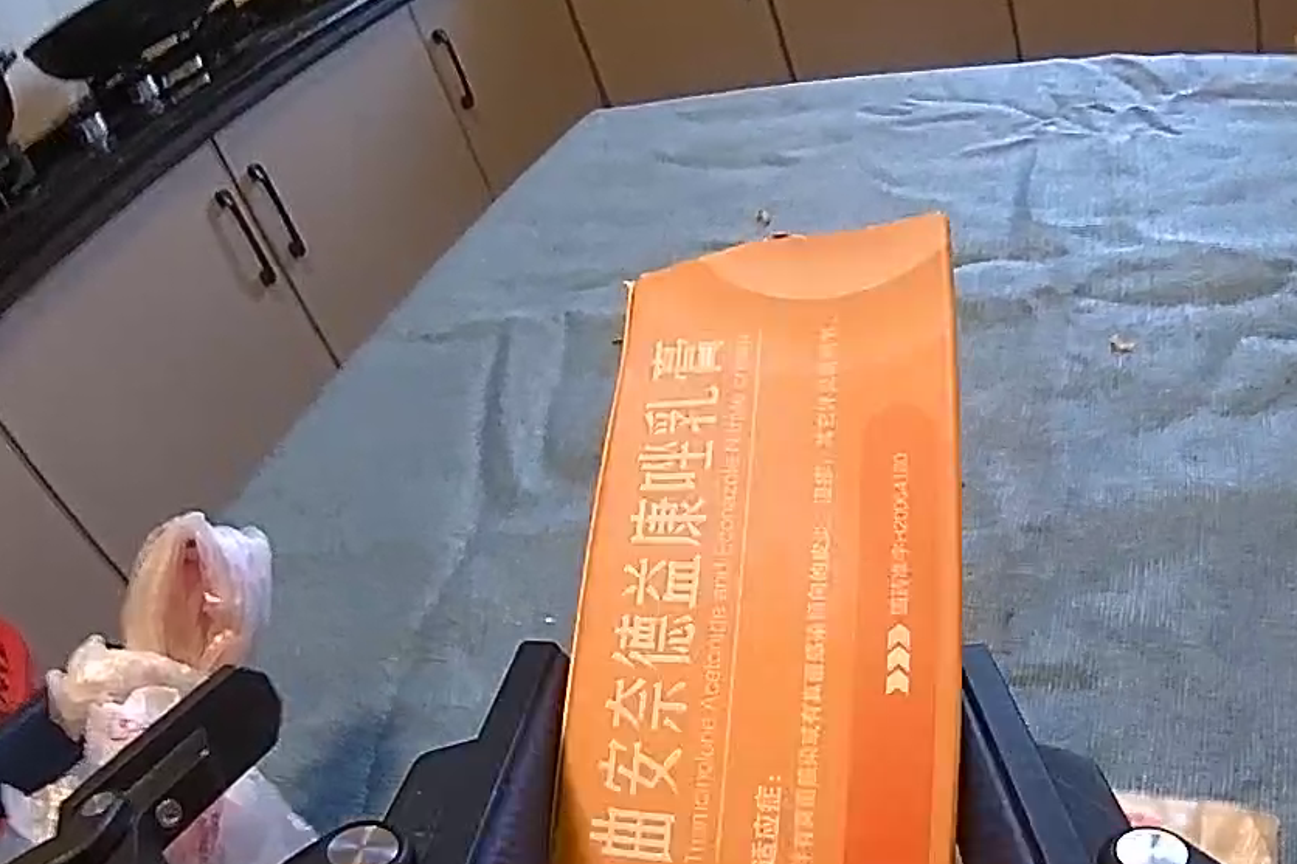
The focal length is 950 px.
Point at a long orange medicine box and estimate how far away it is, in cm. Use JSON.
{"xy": [765, 653], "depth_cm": 10.3}
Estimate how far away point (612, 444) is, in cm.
12.0
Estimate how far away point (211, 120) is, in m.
0.903
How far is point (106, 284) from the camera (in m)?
0.800
